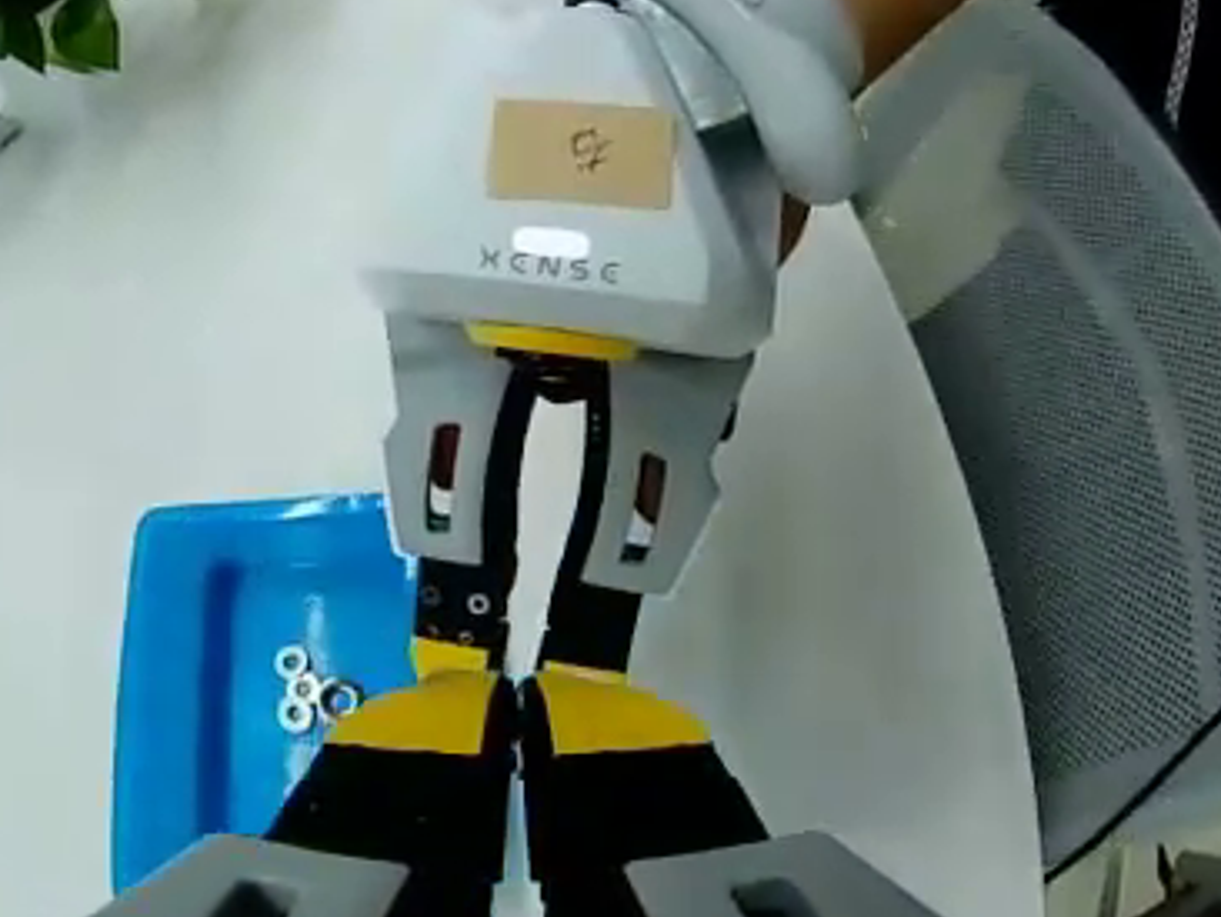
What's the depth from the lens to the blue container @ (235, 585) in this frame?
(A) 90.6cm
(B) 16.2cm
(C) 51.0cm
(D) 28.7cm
D
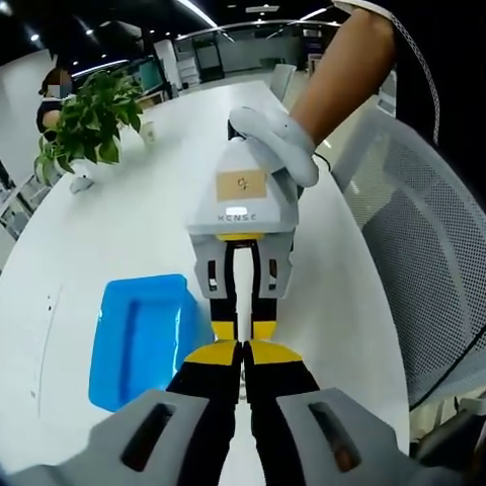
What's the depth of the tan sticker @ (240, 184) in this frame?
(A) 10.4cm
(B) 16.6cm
A
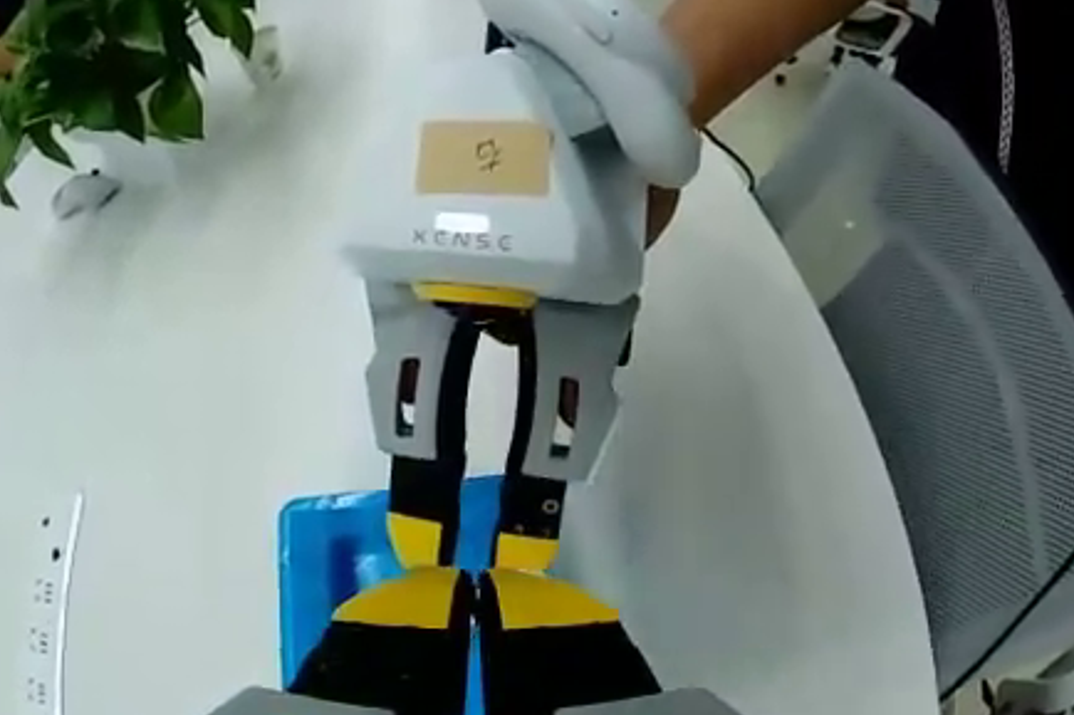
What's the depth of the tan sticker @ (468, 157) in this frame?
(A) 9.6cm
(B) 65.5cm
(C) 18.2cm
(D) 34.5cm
A
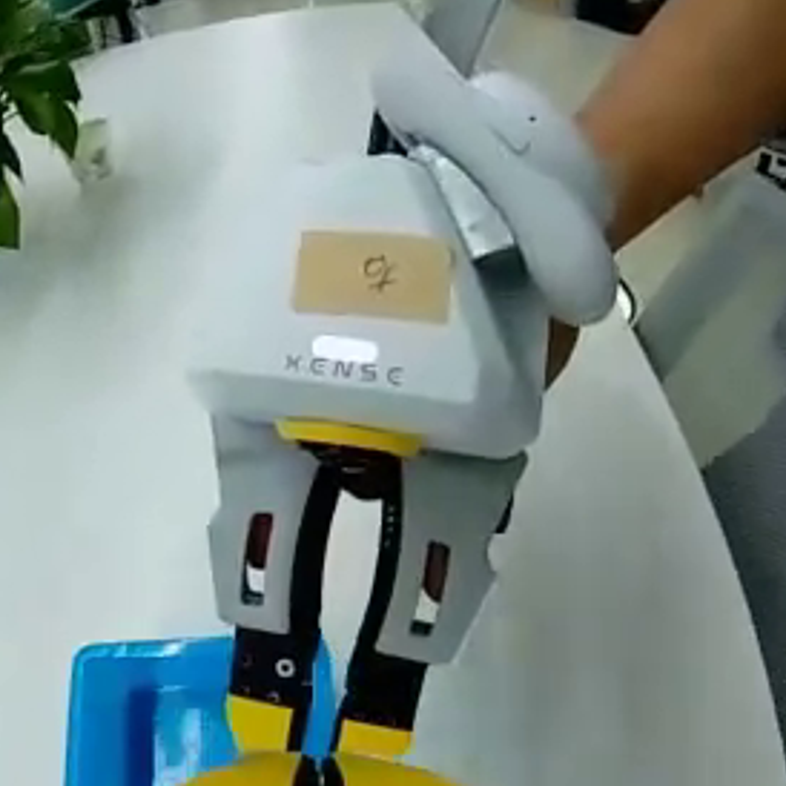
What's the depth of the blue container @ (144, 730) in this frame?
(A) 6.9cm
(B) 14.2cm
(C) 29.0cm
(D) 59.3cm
C
